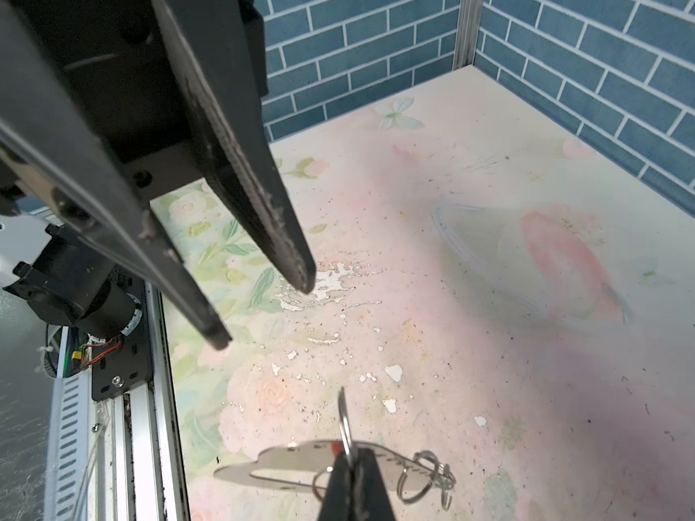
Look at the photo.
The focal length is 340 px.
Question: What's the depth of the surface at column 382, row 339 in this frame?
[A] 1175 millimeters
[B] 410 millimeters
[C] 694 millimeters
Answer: B

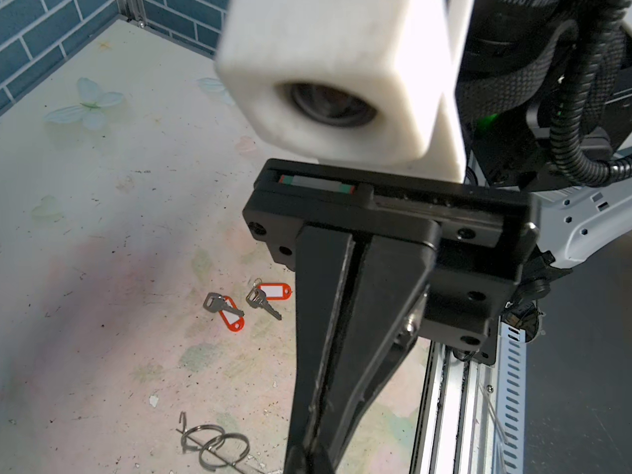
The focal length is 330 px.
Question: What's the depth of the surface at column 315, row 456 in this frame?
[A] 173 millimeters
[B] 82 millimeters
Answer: B

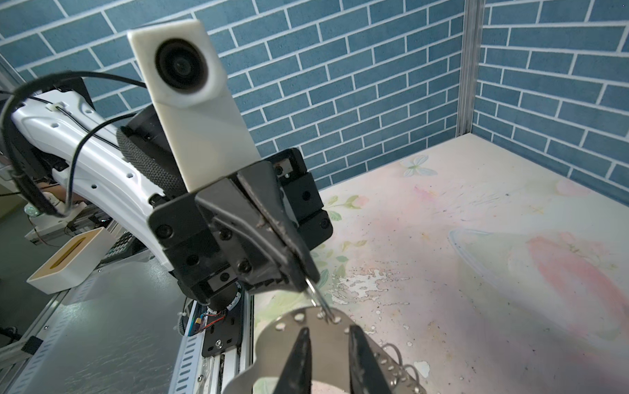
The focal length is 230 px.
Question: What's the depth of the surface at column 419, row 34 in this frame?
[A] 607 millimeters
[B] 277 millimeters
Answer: A

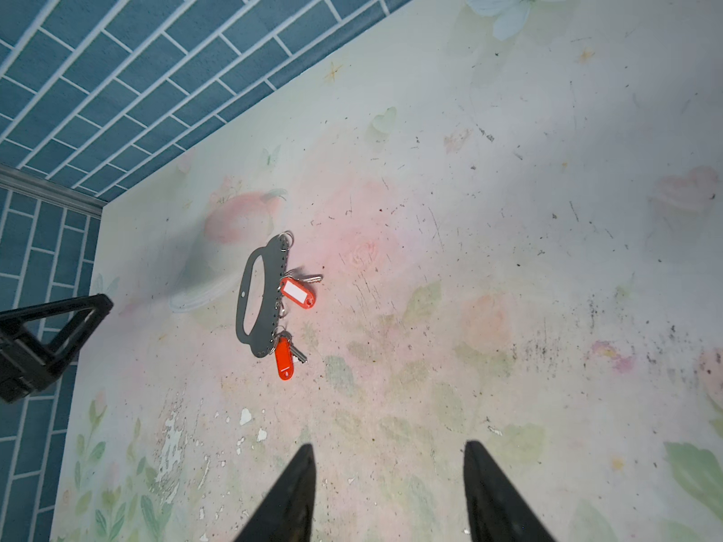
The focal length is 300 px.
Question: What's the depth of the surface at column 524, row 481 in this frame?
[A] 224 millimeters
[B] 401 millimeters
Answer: A

